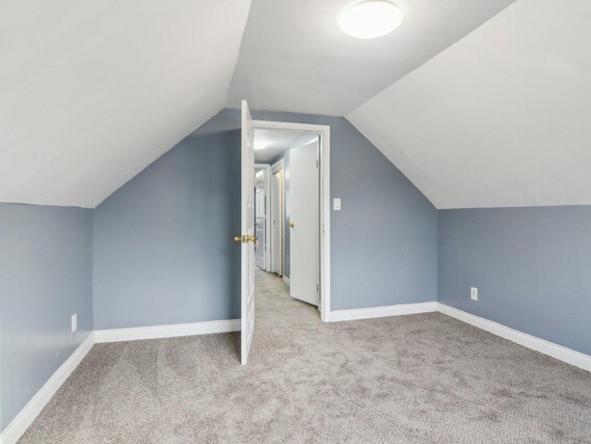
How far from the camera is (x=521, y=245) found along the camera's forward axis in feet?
9.37

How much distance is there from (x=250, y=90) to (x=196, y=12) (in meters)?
1.41

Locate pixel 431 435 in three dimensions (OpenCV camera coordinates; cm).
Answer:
(65, 102, 167)

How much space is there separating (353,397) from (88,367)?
1.80 m

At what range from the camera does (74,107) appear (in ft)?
4.24

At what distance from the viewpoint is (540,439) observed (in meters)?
1.64

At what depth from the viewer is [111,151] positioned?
201cm

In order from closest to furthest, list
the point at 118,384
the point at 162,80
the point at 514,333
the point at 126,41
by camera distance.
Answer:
the point at 126,41, the point at 162,80, the point at 118,384, the point at 514,333

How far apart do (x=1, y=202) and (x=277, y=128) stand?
2275 mm

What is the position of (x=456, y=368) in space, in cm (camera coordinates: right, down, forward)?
(110, 100, 239)

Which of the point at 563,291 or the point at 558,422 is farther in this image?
the point at 563,291

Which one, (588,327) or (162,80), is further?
(588,327)

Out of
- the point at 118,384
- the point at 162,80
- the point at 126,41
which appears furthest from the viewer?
the point at 118,384

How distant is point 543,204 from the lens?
2.67 meters

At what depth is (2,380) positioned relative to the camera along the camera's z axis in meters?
1.51

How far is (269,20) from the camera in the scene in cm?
184

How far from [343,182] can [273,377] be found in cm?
199

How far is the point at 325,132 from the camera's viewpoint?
11.3ft

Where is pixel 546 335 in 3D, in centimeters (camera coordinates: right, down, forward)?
(189, 85, 264)

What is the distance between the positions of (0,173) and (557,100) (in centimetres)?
264

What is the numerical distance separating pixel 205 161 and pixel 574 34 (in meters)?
2.60

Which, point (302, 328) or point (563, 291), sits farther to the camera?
point (302, 328)

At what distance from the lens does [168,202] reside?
9.94ft
